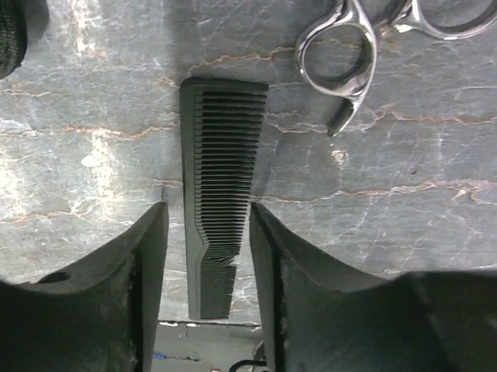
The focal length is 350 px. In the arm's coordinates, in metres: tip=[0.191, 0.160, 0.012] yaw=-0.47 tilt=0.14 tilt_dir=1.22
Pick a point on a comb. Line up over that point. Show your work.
Comb: at (219, 171)
Where the gripper would land: (209, 205)
Error right in the picture ≈ 0.004 m
Error up in the picture ≈ 0.020 m
Picture right, in the arm's axes = (cos(yaw), sin(yaw)) = (cos(-0.47), sin(-0.47)) = (0.892, -0.453)
Picture up, in the arm's axes = (-sin(yaw), cos(yaw)) = (0.453, 0.892)
Move = error right · picture right + error up · picture up = 0.004 · (0.892, -0.453) + 0.020 · (0.453, 0.892) = (0.013, 0.016) m
New position = tip + move = (0.191, 0.160) + (0.013, 0.016) = (0.204, 0.176) m
Distance to move = √(0.013² + 0.016²) = 0.021 m
Lined up before the move (within 0.02 m)? 0.021 ≥ 0.02, so no
